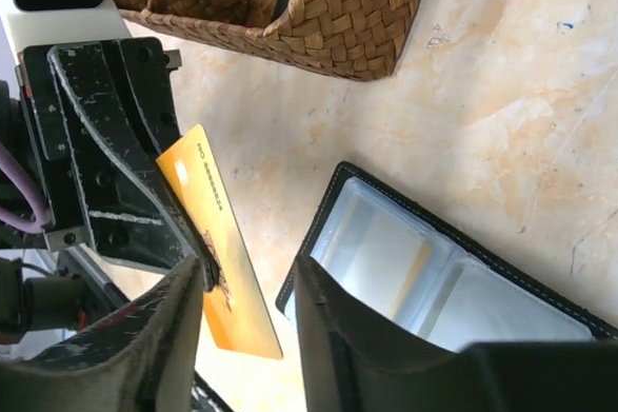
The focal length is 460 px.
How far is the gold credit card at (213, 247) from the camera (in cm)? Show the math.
Actual size ≈ 8.5 cm
Edges: (176, 142), (251, 354)
Apparent size = √((251 - 176)² + (354 - 142)²) = 225 px
Depth = focal length × actual size / apparent size = 460 × 8.5 / 225 = 17.4 cm
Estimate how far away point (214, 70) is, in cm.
38.0
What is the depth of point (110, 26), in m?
0.22
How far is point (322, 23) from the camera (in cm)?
20.4
